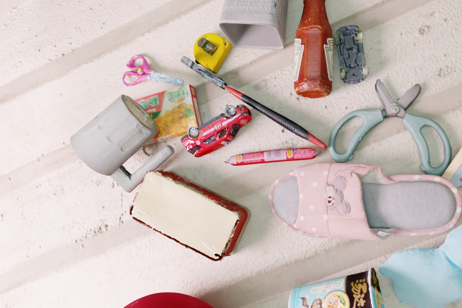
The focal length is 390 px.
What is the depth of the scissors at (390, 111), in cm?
58.7
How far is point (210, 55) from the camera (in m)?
0.638
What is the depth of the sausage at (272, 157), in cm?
62.0
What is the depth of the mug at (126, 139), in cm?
61.6
